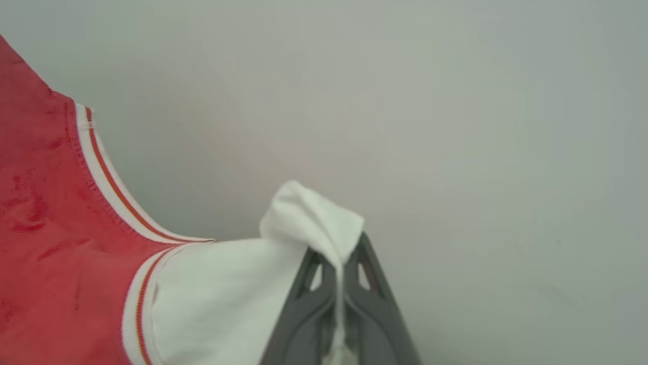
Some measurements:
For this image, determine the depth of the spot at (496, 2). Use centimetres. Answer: It's about 28.7 centimetres away.
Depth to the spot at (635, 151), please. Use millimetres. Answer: Close to 289 millimetres.
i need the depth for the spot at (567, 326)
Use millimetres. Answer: About 370 millimetres.
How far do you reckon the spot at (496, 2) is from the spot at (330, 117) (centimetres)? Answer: It's about 16.3 centimetres.
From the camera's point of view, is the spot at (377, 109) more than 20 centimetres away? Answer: yes
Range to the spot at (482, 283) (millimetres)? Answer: 386 millimetres or so.
